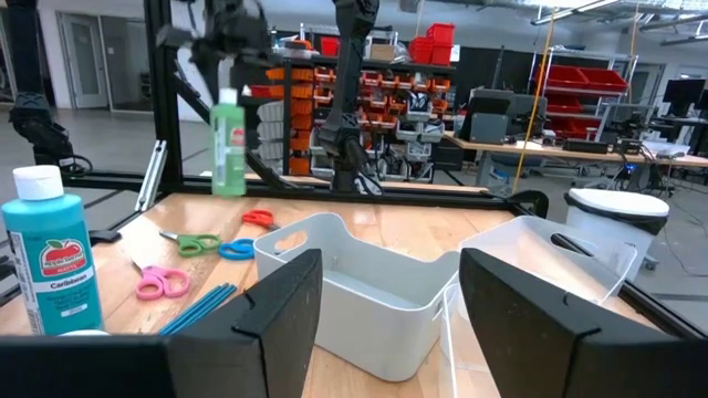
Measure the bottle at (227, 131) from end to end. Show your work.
Actual size ~ 16.3 cm
Endpoints: (227, 87), (229, 195)
Size in the image = sqrt((229 - 227)**2 + (195 - 87)**2) = 108 px
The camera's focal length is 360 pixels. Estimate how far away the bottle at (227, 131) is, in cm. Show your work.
Depth = focal length * actual size / size in the image = 360 * 16.3 / 108 = 54.3 cm
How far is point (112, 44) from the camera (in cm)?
476.5
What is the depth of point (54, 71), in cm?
451.3
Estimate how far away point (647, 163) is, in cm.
225.6
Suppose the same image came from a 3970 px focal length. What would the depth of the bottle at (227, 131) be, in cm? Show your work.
Depth = focal length * actual size / size in the image = 3970 * 16.3 / 108 = 599.2 cm
